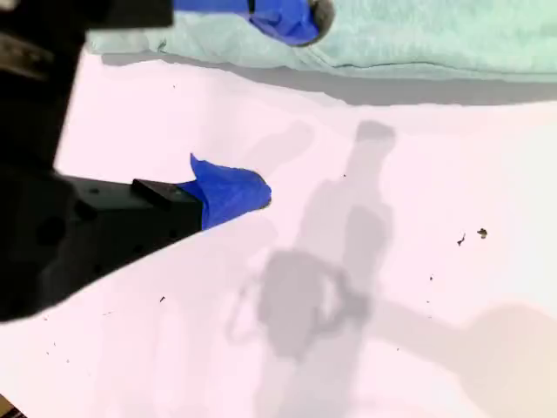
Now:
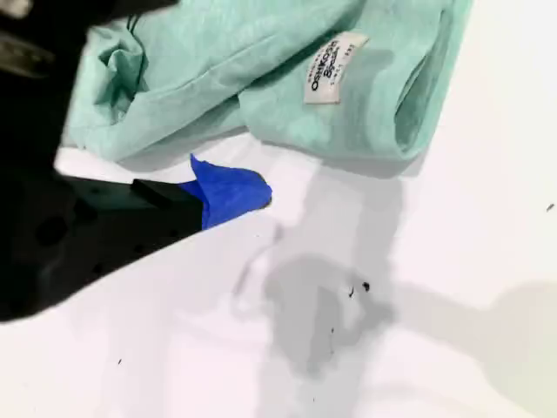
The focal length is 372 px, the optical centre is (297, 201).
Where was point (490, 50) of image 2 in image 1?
out of view
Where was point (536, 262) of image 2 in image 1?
out of view
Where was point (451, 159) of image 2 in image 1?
out of view
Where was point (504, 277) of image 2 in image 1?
out of view
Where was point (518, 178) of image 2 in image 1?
out of view
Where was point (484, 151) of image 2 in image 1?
out of view
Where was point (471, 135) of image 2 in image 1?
out of view
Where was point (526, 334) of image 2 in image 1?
out of view
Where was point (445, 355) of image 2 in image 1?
out of view
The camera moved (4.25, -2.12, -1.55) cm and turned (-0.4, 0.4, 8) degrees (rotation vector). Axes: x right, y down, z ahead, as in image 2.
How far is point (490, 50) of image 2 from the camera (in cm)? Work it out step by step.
Match in image 1: out of view, so can't triangulate
Depth by eye ≈ 12.9 cm
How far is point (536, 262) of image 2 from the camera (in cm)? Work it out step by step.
Match in image 1: out of view, so can't triangulate
Depth by eye ≈ 11.9 cm
